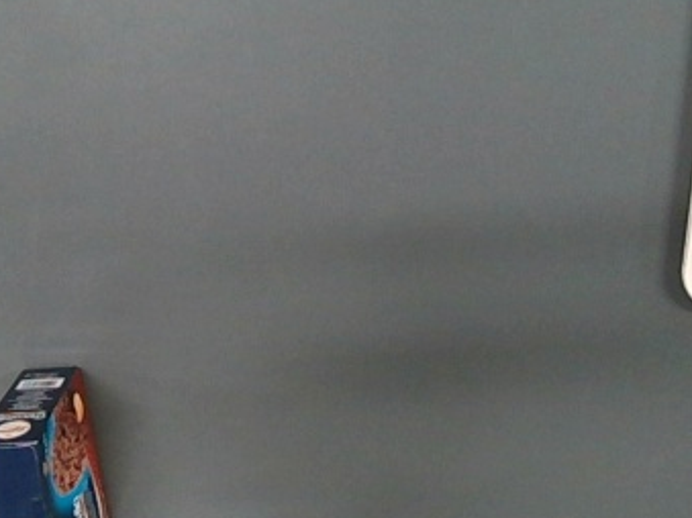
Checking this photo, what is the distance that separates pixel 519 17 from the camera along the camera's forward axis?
536 millimetres

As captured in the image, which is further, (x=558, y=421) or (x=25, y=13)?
(x=558, y=421)

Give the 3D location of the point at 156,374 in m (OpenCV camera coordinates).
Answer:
(-0.143, 0.087, 0.584)

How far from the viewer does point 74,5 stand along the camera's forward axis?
0.51m

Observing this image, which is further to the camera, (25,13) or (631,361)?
(631,361)

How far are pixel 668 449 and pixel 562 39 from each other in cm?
32.8

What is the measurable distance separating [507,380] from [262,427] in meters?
0.19

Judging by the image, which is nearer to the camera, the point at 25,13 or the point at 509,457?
the point at 25,13

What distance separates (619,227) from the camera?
0.59m

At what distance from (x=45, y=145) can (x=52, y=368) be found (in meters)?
0.17

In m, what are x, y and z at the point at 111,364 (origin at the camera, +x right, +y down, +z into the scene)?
(-0.176, 0.079, 0.578)

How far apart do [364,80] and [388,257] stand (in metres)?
0.12

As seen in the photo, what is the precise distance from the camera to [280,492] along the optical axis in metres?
0.62

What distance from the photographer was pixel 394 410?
0.61m

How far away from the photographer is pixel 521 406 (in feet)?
2.04

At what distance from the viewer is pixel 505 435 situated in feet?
2.06

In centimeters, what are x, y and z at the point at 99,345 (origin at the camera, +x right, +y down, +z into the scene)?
(-18.4, 6.5, 57.3)

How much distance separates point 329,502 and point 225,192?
0.27m

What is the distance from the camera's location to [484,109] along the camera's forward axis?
55.2 cm

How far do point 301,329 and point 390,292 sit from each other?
0.07 m

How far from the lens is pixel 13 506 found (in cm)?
48.2
